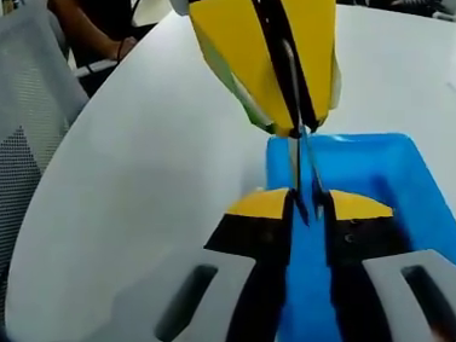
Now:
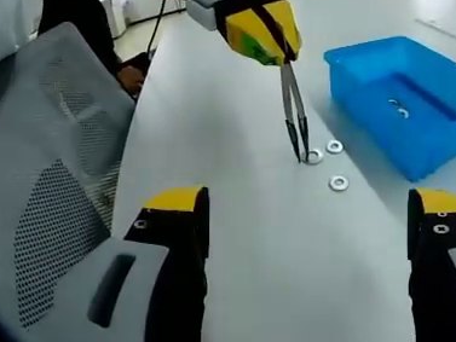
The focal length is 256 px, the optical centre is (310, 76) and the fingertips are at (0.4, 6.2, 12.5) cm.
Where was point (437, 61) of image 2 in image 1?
[427, 186]
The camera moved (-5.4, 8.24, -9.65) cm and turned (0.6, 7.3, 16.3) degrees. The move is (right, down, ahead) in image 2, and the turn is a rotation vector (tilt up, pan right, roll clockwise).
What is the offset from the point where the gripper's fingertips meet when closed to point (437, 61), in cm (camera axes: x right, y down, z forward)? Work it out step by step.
Same point in image 1: (427, 186)
Lens distortion: too large to triangulate
Depth by eye ~ 26.7 cm
Right of the camera ~ 14.4 cm
Down from the camera ~ -1.8 cm
Offset = (right, down, depth) - fingertips = (14.4, -1.8, 26.7) - (0.4, 6.2, 12.5) = (14.0, -8.0, 14.2) cm
Between the fingers? no
